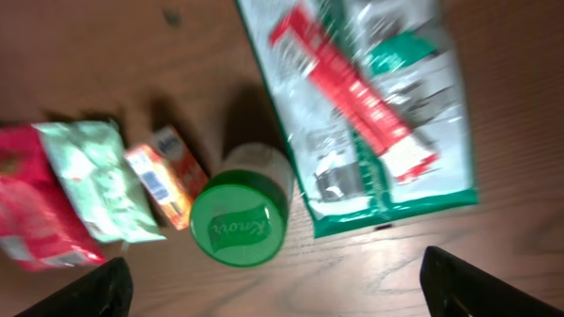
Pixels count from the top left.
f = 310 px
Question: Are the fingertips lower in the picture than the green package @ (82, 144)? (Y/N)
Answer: Y.

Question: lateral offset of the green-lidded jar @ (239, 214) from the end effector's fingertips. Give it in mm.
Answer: Approximately 19 mm to the left.

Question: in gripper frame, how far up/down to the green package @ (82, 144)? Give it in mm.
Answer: It's 20 mm down in the gripper's frame.

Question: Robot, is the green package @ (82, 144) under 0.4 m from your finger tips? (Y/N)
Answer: Y

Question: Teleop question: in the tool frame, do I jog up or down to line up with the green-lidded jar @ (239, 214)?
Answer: Move down.

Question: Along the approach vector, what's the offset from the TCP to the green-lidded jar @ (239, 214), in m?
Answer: 0.095 m along the approach axis.

